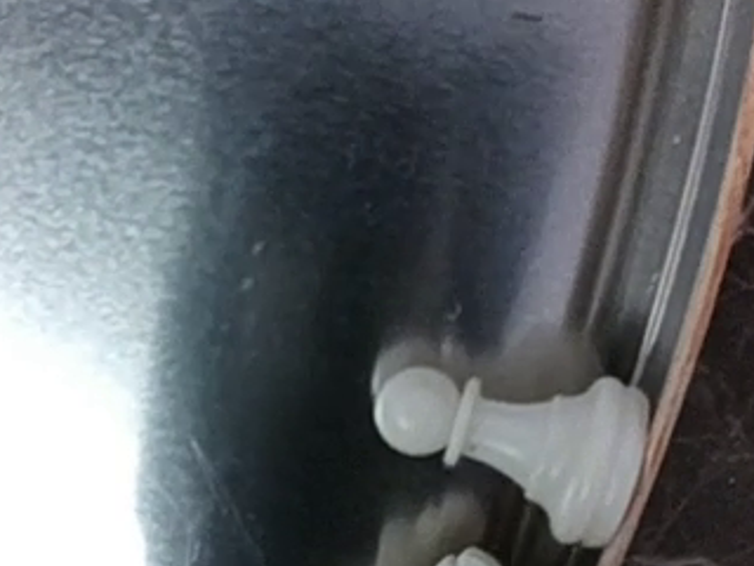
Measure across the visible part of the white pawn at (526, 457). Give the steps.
Physical size ≈ 2.4 cm
Endpoints: (395, 450), (642, 465)
Size in pixels = √((642 - 395)² + (465 - 450)²) = 247 px
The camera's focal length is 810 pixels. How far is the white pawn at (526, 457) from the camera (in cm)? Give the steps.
Distance = focal length · physical size / size in pixels = 810 · 2.4 / 247 = 7.9 cm
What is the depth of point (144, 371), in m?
0.082
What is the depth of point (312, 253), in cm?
7.7
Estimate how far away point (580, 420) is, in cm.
7.1
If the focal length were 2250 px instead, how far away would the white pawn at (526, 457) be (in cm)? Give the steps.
Distance = focal length · physical size / size in pixels = 2250 · 2.4 / 247 = 21.9 cm
